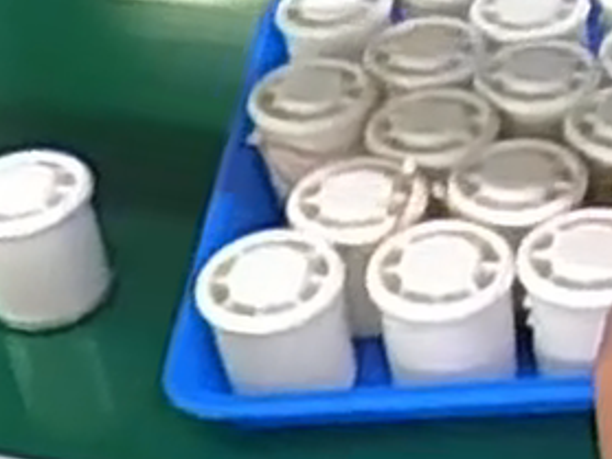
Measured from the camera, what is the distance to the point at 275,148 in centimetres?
79.1

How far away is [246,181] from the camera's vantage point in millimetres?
794

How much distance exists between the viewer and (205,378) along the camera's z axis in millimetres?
714

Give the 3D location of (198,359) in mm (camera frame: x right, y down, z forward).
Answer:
(-43, 53, 718)

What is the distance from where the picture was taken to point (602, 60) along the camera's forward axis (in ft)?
2.57

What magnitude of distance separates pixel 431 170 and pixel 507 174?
3.2cm

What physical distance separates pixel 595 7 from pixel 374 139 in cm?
14.1

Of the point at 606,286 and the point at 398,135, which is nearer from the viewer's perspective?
the point at 606,286

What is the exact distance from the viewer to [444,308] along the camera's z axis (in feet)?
2.18

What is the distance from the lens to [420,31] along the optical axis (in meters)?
0.82

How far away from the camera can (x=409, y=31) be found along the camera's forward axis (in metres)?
0.83

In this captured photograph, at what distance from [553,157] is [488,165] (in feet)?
0.09

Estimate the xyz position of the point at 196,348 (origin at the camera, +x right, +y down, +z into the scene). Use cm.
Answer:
(-4.4, 4.9, 72.1)

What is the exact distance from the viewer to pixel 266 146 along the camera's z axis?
2.598 feet

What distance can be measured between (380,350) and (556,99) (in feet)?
0.47

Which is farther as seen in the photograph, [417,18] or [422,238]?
[417,18]

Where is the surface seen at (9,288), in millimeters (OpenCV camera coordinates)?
(-129, 26, 784)

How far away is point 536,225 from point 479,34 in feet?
0.52

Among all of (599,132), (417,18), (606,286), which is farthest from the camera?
(417,18)

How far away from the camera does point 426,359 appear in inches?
26.89

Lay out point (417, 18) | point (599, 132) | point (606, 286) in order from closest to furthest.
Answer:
point (606, 286) < point (599, 132) < point (417, 18)

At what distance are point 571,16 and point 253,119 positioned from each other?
0.16 metres
